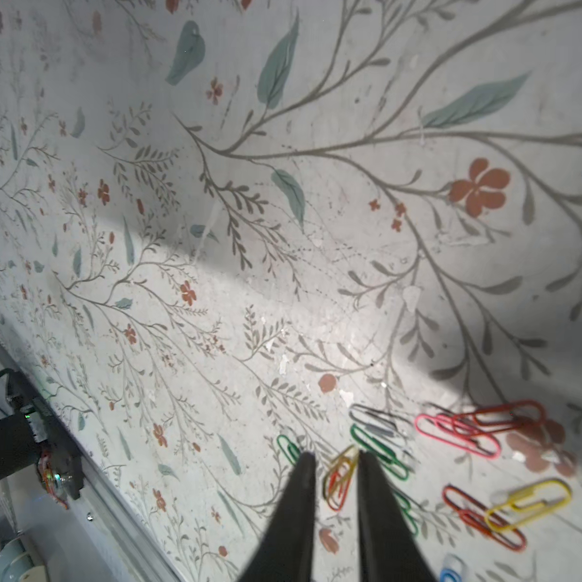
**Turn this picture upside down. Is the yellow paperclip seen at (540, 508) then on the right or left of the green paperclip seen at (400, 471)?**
Left.

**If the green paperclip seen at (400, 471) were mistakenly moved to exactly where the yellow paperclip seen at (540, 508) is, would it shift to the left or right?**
Right.

